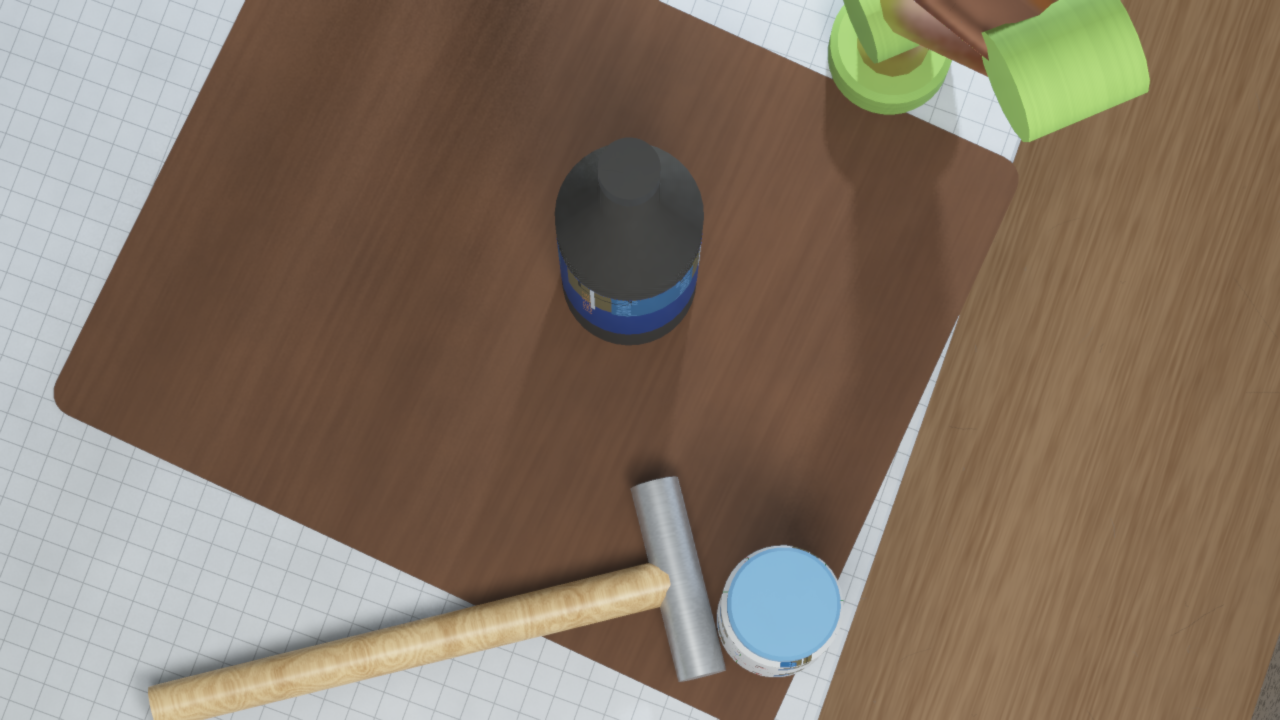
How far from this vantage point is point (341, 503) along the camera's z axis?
1.837 metres

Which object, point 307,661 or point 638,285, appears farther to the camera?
point 307,661

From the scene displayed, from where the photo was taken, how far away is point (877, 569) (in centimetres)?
243.5

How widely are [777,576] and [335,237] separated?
1.106 feet

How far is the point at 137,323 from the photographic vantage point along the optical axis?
185.2cm

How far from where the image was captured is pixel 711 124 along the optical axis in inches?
73.61

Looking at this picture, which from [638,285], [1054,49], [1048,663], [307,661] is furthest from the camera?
[1048,663]

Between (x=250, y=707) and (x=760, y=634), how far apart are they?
0.296 metres

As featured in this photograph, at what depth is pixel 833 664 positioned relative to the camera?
1825 mm

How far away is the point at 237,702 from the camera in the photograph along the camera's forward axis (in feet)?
5.899

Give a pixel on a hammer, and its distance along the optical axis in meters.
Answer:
[486,626], 1.801 meters

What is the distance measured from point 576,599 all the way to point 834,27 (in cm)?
35.1

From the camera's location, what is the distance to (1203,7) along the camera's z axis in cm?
250.0

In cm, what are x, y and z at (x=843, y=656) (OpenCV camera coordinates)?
(15.0, 21.9, 242.6)

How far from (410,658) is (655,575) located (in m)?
0.142

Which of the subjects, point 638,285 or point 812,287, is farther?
point 812,287

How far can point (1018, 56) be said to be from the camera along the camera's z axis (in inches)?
56.21

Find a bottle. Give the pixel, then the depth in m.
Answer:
[629, 241], 1.630 m

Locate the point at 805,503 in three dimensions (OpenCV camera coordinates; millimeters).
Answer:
(92, 80, 1838)
